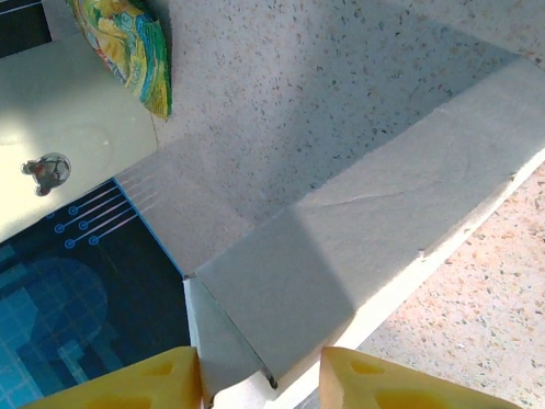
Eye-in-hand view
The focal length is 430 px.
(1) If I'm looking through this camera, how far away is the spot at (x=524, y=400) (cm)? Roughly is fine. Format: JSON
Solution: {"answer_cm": 23}
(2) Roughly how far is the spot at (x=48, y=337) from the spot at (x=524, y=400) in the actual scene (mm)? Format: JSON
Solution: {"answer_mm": 729}
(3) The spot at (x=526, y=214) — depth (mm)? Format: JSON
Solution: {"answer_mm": 171}
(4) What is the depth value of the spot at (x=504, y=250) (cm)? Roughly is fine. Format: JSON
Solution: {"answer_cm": 19}
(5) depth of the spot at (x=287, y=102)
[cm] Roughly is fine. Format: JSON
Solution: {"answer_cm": 25}
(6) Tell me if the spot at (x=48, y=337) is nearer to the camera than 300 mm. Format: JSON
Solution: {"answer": false}
